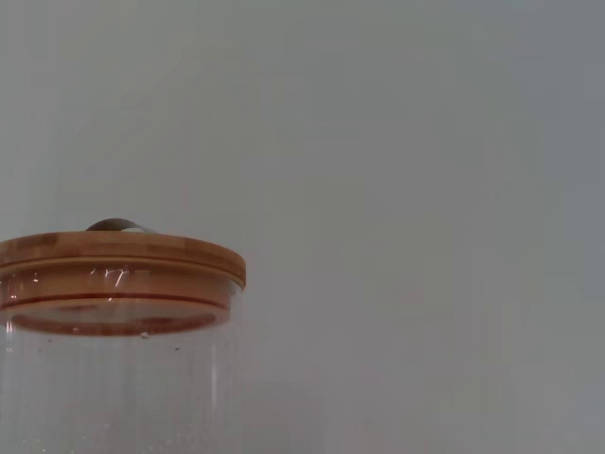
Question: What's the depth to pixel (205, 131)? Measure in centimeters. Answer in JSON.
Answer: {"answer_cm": 49.5}

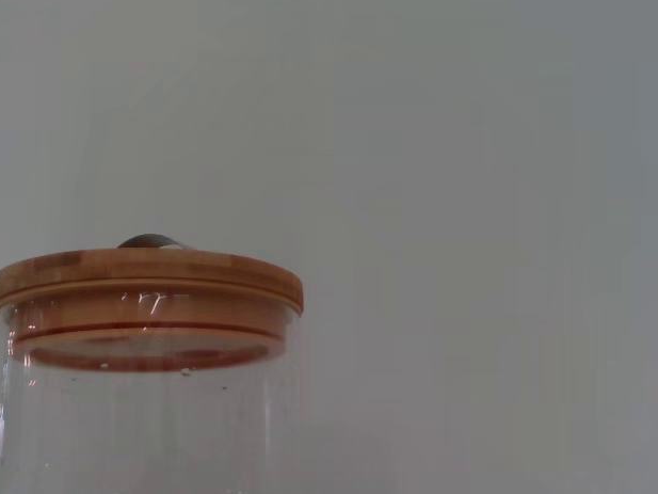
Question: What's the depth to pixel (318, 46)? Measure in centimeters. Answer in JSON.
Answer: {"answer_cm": 47.9}

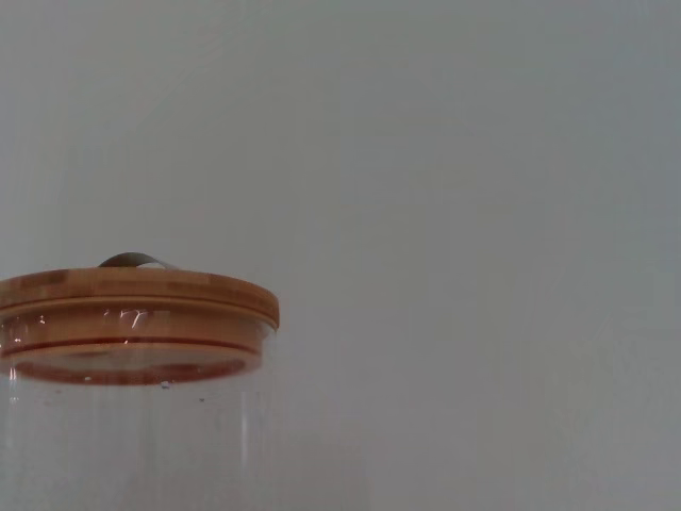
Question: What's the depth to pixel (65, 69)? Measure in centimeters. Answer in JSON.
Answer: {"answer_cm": 53.3}

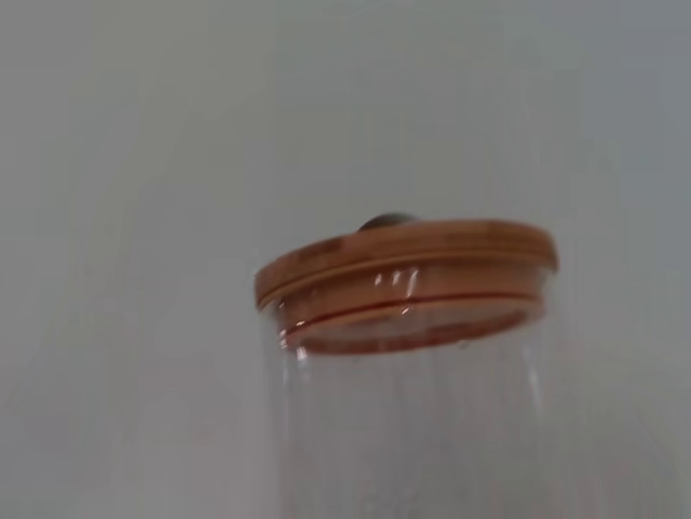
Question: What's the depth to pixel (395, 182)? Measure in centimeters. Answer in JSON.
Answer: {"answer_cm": 47.8}

